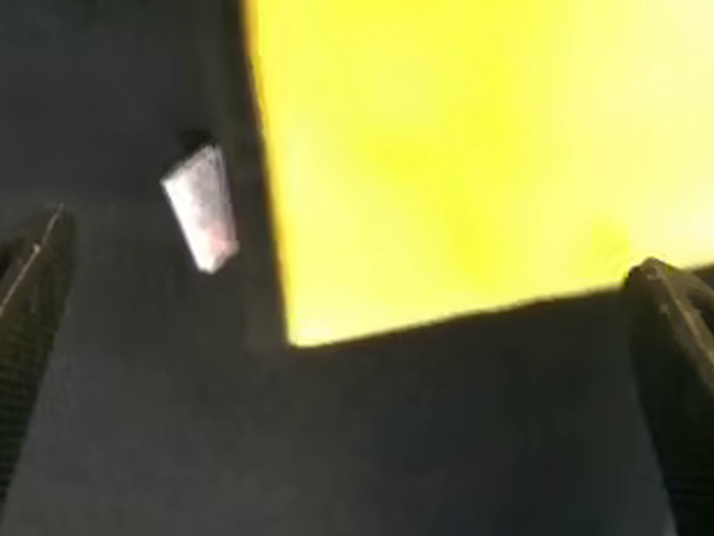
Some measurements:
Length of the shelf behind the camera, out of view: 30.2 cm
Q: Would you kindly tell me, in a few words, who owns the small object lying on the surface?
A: The photo can't show that.
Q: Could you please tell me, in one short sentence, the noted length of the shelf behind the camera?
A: The shelf's noted length is 30.2 cm.
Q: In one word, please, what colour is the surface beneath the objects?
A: Black
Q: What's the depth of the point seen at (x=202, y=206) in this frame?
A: 16.6 cm
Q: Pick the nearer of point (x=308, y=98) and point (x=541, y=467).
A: Point (x=308, y=98)
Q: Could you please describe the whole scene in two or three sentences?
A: A bright yellow, flat-looking item with straight edges extends out of view at the upper right, resting on a dark surface. To its left lies a small, pale, tapered object with a slight pinkish tint at its lower end. Dark gripper fingers are visible at the left and right edges of the slightly blurry photo.
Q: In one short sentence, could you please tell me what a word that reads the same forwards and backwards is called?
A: Such a word is called a palindrome.
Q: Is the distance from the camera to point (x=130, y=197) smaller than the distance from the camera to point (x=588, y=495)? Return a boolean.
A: True
